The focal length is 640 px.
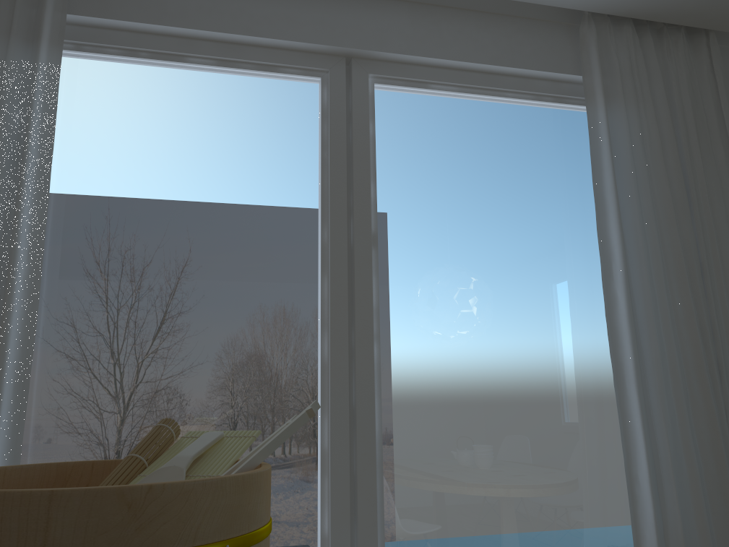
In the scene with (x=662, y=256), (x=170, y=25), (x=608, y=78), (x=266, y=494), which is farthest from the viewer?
(x=608, y=78)

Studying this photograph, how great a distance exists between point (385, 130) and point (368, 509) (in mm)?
1350

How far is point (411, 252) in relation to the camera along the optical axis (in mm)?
2355

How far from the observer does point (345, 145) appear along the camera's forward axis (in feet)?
7.69

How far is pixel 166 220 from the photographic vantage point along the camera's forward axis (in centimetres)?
216

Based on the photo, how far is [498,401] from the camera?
2321 millimetres

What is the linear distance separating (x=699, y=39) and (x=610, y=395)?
160 centimetres

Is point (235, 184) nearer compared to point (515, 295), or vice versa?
point (235, 184)

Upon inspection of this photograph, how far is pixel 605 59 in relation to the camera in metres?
2.61

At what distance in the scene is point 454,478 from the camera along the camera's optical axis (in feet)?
7.30

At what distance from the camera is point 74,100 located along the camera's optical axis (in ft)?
7.11

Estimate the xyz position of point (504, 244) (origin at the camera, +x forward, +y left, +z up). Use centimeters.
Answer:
(246, -54, 11)

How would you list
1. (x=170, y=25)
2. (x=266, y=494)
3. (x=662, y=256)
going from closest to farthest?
(x=266, y=494), (x=170, y=25), (x=662, y=256)

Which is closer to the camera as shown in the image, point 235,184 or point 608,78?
point 235,184

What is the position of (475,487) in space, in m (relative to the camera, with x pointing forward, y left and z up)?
(2.24, -0.38, -0.73)

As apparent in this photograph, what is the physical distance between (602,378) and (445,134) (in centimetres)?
111

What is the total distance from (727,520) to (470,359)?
3.24 feet

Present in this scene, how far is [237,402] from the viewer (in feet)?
6.90

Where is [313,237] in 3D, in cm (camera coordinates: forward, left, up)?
(228, 18, 13)

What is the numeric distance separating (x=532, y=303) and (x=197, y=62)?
60.3 inches

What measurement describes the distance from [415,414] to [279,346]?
53 centimetres

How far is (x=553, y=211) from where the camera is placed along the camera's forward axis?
2.54 metres

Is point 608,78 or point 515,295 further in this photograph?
point 608,78
